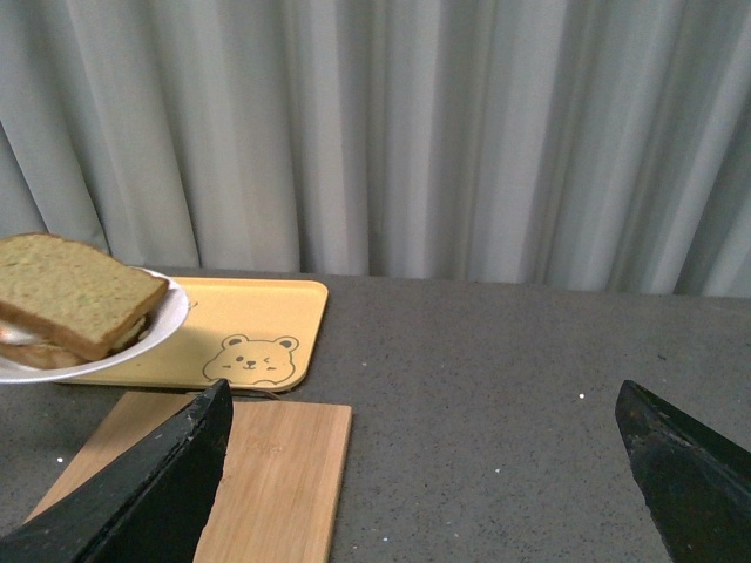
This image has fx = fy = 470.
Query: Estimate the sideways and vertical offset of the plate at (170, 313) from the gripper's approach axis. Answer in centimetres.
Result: Left 20.2 cm; down 17.1 cm.
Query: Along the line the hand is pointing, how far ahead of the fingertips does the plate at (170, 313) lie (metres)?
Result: 0.290 m.
